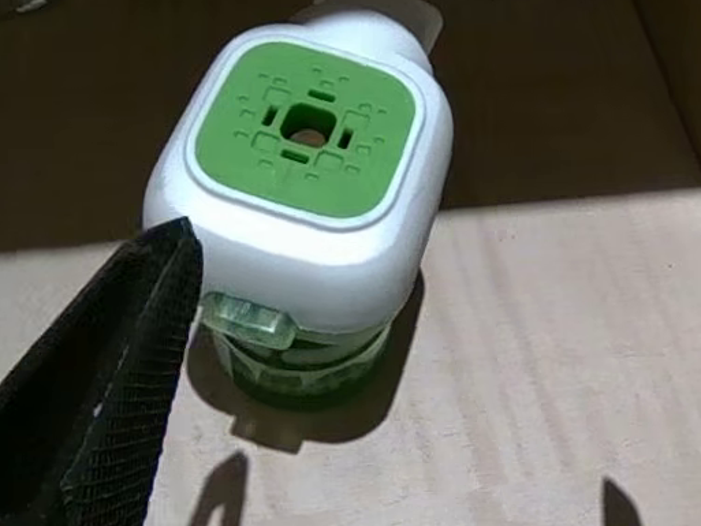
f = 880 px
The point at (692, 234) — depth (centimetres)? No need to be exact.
25 centimetres.
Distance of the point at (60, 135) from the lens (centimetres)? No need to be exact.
26 centimetres.
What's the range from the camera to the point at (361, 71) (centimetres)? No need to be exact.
18 centimetres.
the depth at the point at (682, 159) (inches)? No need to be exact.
10 inches.
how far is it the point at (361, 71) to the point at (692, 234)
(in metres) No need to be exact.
0.12 metres.
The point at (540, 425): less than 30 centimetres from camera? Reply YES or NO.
YES.
